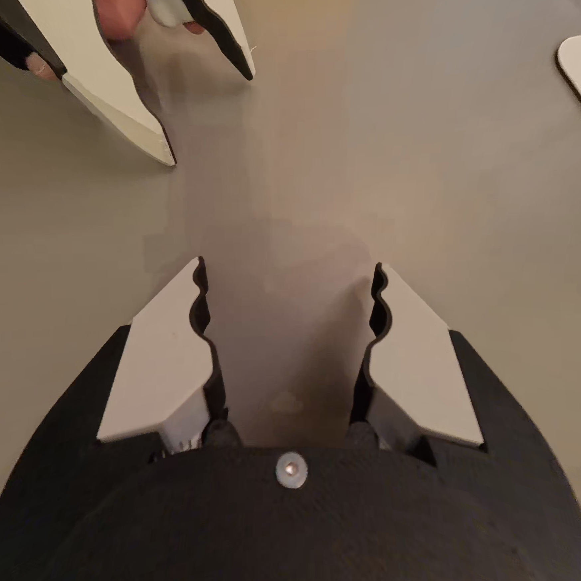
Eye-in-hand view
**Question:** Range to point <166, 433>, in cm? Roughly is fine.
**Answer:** 6 cm

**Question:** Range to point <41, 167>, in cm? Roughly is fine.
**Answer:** 16 cm

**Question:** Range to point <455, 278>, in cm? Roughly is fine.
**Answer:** 16 cm

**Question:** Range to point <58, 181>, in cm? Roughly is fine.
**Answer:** 15 cm

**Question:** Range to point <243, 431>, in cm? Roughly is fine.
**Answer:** 13 cm

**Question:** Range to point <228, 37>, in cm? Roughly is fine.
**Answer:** 16 cm

